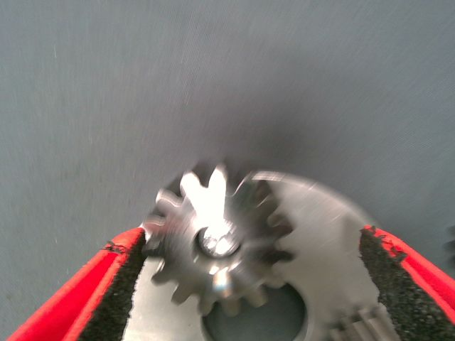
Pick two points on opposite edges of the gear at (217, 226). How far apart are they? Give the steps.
Real span ≈ 4.2 cm
Edges: (216, 168), (219, 302)
Apparent span = √((219 − 216)² + (302 − 168)²) = 134 px
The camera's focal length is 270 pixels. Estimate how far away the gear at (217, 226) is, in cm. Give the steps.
Depth = focal length × real span ÷ apparent span = 270 × 4.2 ÷ 134 = 8.5 cm
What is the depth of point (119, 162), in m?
0.13
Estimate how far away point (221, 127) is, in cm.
12.6
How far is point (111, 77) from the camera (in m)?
0.12
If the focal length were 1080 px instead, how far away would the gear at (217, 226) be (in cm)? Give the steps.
Depth = focal length × real span ÷ apparent span = 1080 × 4.2 ÷ 134 = 33.9 cm
